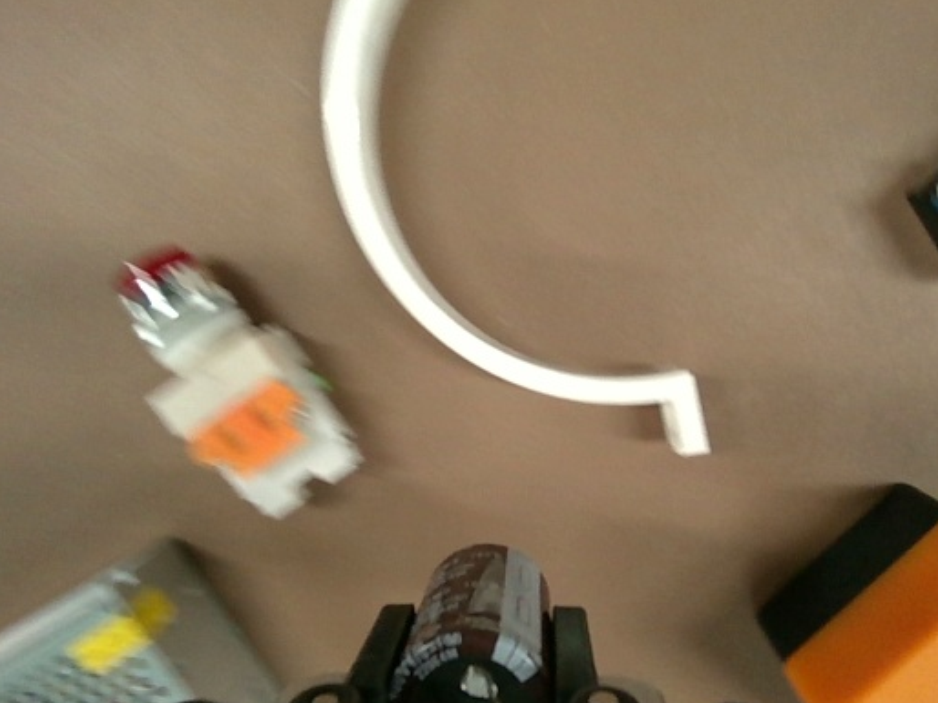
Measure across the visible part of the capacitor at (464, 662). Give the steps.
Real span ≈ 2.7 cm
Edge pixels: (400, 662), (550, 662)
Apparent span = 550 - 400 = 150 px
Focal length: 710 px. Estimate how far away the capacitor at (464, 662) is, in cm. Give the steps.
Distance = focal length · real span / apparent span = 710 · 2.7 / 150 = 12.8 cm
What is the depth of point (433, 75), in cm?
20.8
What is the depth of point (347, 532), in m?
0.238
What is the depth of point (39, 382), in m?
0.230
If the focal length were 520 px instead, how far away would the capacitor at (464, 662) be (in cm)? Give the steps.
Distance = focal length · real span / apparent span = 520 · 2.7 / 150 = 9.4 cm
